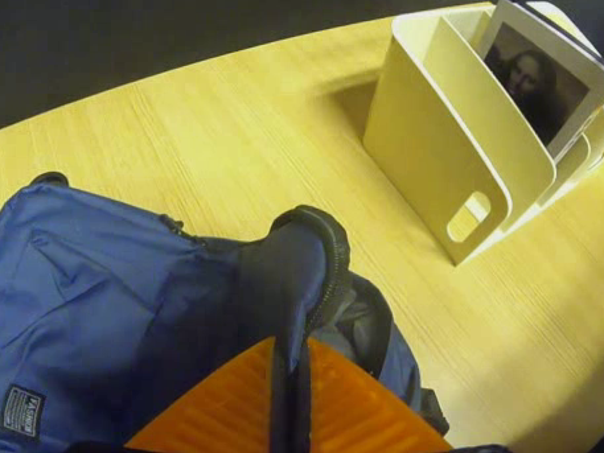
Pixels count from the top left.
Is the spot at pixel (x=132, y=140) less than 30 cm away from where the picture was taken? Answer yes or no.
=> No
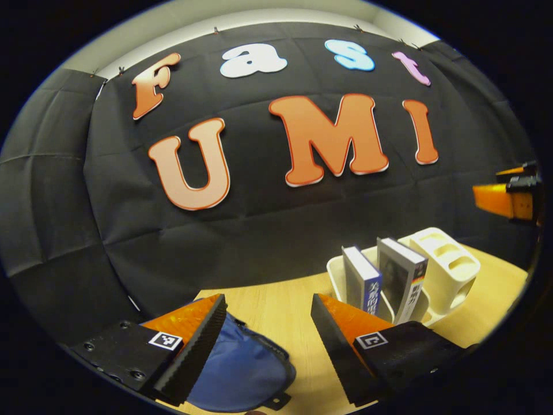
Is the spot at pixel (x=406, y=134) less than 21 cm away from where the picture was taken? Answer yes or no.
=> No
